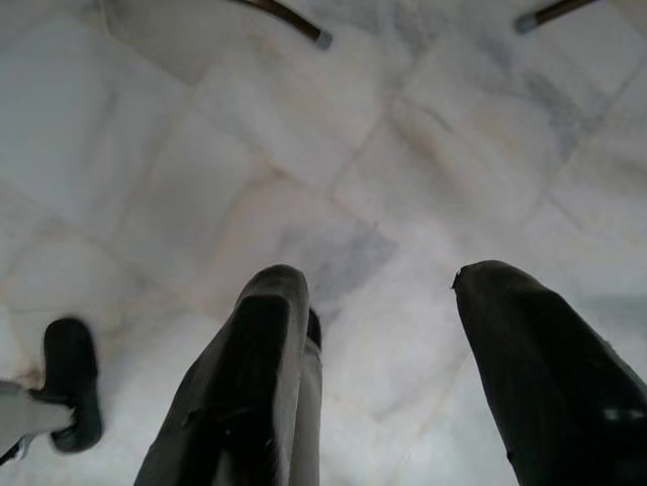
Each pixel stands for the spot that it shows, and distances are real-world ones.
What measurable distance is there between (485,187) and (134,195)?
0.554 metres

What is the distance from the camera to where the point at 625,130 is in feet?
2.147

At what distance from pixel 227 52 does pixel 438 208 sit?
1.363ft

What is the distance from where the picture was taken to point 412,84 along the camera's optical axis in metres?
0.653

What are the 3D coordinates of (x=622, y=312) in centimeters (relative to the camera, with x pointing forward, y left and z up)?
(64.4, -47.2, -11.5)

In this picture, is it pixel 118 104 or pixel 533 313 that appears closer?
pixel 533 313

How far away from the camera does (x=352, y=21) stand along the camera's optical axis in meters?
0.653

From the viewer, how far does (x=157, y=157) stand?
2.108 feet

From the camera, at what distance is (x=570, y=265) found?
648 millimetres

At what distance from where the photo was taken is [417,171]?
0.650m

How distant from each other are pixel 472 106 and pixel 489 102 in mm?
29

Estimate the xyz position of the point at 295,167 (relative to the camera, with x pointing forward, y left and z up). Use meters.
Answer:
(0.647, 0.044, 0.113)

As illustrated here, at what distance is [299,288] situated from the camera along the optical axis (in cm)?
8.7

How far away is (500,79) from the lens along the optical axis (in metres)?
0.655

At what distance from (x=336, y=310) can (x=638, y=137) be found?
0.557 m

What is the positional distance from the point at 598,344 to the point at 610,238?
28.24 inches

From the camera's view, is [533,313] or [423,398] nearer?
[533,313]

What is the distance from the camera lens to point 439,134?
652 millimetres

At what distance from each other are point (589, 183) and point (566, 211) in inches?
2.29

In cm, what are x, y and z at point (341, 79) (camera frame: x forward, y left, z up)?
(65.1, -2.8, 25.4)
